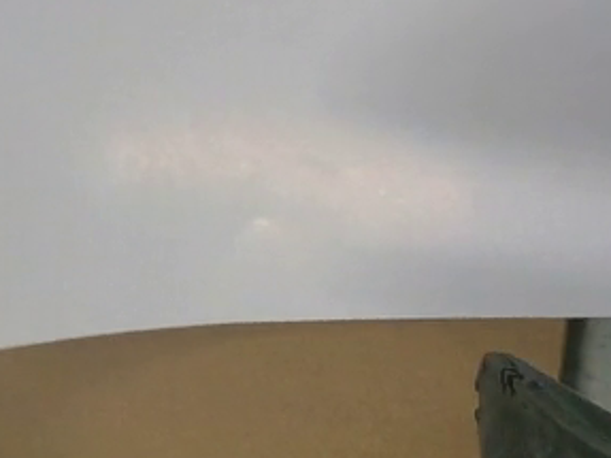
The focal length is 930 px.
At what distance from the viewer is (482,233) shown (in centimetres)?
19.3

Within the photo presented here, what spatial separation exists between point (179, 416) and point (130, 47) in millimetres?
109

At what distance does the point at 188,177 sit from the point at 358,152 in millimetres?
42

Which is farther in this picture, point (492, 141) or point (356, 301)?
point (356, 301)

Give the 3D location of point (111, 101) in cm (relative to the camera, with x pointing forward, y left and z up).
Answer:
(22.8, 4.9, 3.2)

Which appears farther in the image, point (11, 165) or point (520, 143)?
point (11, 165)

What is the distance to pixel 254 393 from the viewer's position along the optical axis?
0.248m

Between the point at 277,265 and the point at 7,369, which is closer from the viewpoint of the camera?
the point at 277,265

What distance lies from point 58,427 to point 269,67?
0.163 meters

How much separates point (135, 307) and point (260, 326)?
3.4 cm

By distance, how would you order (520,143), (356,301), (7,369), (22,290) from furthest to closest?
(7,369)
(22,290)
(356,301)
(520,143)

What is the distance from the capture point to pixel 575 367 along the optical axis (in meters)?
0.194

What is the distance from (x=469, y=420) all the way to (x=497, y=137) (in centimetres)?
6.6

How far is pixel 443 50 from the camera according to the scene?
0.612 ft

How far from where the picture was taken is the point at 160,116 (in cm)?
22.6

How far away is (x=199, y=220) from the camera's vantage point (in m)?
0.221

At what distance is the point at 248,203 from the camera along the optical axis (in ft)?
0.698

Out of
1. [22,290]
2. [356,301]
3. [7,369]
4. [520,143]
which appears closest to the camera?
[520,143]

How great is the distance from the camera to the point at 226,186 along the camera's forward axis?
215 mm

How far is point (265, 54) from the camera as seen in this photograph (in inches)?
8.29

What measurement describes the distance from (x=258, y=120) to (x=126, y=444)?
0.128 metres

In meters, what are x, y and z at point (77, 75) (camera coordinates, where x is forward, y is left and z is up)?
(0.228, 0.057, 0.038)

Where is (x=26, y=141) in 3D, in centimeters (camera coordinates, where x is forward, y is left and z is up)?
(23.4, 7.2, 2.2)
